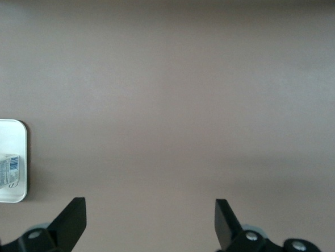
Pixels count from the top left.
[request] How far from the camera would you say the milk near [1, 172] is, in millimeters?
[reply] 519 mm.
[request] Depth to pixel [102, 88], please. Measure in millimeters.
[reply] 555 mm.
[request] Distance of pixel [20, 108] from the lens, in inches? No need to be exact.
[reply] 22 in.
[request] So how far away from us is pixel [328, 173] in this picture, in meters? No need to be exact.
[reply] 0.54 m.
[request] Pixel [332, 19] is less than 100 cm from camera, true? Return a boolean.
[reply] True
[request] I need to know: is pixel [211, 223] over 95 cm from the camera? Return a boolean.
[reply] False
